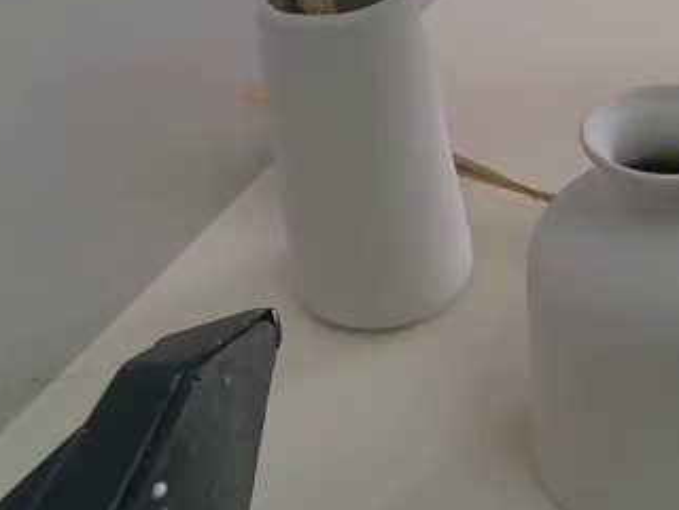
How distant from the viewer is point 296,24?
0.306 meters

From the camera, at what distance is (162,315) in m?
0.409

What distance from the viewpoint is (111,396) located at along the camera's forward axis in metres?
0.076

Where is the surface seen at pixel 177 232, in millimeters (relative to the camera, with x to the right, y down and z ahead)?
(-84, -11, 460)

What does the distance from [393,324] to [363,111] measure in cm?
9.9

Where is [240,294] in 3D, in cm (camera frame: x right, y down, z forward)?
(-4.6, 1.9, 41.0)

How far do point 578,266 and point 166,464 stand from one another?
18.0cm

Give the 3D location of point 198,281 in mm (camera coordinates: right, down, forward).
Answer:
(-67, 13, 423)

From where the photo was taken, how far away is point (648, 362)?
0.232 m

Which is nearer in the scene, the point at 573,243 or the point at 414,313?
the point at 573,243

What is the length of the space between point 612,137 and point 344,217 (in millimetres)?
136

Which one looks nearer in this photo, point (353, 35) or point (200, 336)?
point (200, 336)

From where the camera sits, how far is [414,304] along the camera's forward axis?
36.6 centimetres

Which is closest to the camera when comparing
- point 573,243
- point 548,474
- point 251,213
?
point 573,243

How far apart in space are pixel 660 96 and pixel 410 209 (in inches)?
5.21

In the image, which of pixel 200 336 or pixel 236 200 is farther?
pixel 236 200

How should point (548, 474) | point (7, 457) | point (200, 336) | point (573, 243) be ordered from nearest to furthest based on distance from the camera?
point (200, 336)
point (573, 243)
point (548, 474)
point (7, 457)

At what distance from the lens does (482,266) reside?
0.391 meters

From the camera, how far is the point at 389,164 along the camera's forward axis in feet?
1.093

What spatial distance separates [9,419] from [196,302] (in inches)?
3.67

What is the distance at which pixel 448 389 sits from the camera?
0.338 m

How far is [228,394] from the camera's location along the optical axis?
0.085 meters

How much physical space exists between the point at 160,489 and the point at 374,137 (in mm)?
267
